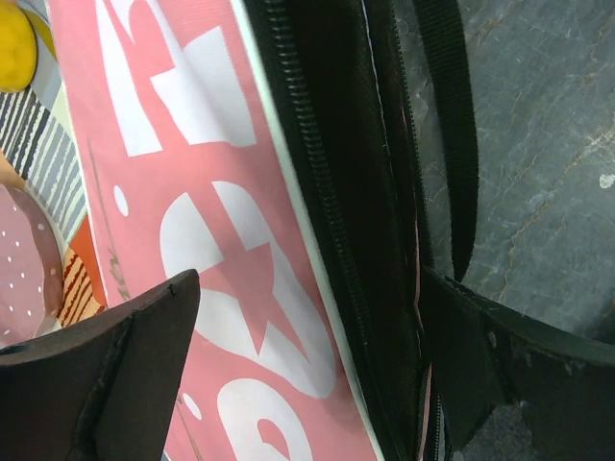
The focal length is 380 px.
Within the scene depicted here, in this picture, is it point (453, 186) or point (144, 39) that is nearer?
point (144, 39)

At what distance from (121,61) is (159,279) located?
10.2 cm

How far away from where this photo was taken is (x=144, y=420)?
0.332 ft

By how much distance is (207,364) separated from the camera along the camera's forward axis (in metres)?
0.20

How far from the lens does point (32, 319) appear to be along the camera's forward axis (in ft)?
1.37

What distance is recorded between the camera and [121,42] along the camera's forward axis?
0.487 ft

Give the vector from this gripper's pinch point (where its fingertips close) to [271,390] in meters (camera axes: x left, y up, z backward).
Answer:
(0.018, -0.055, -0.025)

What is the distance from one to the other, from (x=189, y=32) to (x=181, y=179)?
0.06 metres

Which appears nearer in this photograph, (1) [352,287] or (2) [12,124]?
(1) [352,287]

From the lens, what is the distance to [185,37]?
0.12 m

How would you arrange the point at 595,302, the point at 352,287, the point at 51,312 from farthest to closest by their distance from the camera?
1. the point at 51,312
2. the point at 595,302
3. the point at 352,287

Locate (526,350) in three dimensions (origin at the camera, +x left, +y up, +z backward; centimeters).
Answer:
(-4.3, -2.4, -7.6)

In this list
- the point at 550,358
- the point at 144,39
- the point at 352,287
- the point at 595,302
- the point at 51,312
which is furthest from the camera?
the point at 51,312

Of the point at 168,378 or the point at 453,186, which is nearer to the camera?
the point at 168,378

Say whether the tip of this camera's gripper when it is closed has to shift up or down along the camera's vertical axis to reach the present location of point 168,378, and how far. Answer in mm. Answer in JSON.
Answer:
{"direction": "down", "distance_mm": 28}

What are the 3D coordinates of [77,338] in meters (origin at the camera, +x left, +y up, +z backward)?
(0.052, -0.024, -0.082)

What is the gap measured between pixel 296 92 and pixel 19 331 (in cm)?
49.8

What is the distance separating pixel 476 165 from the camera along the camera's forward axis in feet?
0.66

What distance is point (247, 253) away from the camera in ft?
0.47

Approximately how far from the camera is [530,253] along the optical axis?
0.640 feet

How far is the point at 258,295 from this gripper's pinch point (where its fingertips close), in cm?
2.1

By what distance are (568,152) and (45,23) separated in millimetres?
439

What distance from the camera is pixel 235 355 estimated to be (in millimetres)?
181

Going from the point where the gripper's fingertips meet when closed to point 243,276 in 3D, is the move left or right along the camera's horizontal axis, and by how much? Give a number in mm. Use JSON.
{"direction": "left", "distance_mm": 26}

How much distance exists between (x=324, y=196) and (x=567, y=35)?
0.529 ft

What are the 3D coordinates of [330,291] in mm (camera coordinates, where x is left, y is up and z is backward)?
(-5, -18, -111)
